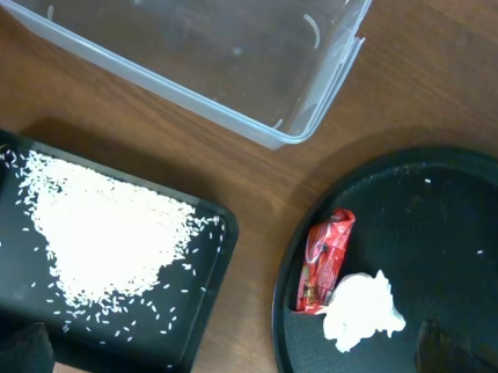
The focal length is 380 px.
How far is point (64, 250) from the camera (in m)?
0.379
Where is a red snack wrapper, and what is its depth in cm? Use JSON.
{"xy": [322, 261], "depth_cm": 37.4}
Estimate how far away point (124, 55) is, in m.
0.393
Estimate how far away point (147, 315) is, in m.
0.384
